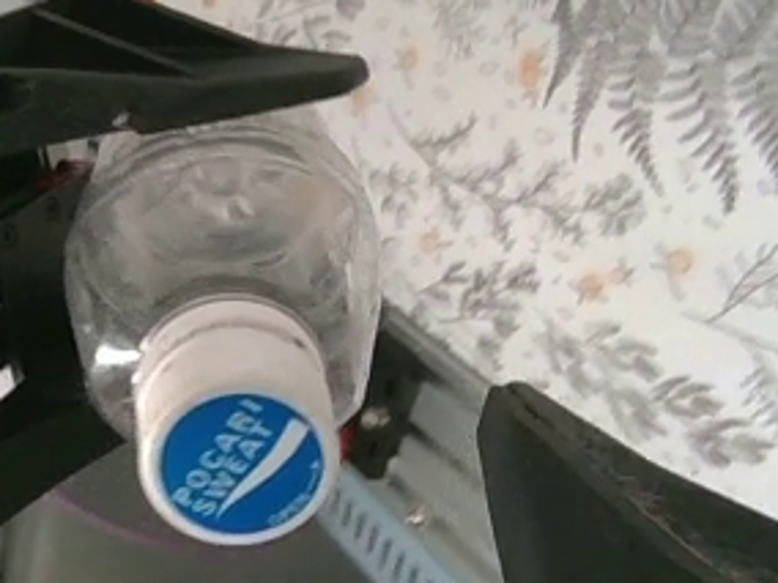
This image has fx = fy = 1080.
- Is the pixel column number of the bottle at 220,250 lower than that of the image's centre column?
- yes
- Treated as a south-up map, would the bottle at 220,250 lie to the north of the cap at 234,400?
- no
